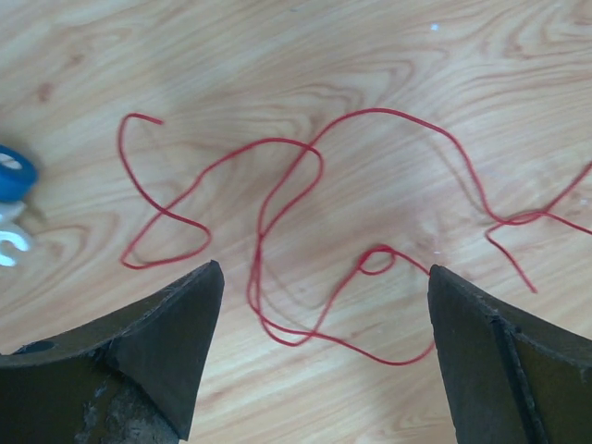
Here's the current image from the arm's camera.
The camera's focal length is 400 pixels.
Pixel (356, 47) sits 19 cm from the camera.
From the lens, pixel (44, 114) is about 20 cm away.
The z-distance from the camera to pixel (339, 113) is 20 cm.
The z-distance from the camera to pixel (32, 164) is 20 cm.
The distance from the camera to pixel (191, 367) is 12 cm.
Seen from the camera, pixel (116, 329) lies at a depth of 9 cm.
